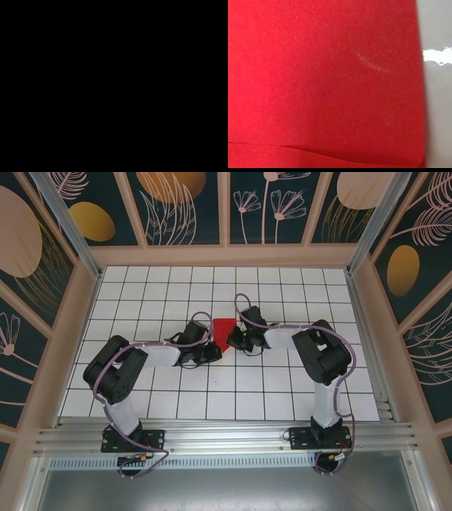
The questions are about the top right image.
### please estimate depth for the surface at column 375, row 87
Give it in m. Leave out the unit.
0.07

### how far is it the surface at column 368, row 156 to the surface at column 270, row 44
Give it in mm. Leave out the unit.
41

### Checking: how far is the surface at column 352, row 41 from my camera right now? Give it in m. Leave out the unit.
0.07

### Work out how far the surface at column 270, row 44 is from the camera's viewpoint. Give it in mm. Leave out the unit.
87

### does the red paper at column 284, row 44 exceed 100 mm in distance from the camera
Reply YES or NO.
NO.

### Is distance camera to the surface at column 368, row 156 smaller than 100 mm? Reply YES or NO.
YES.

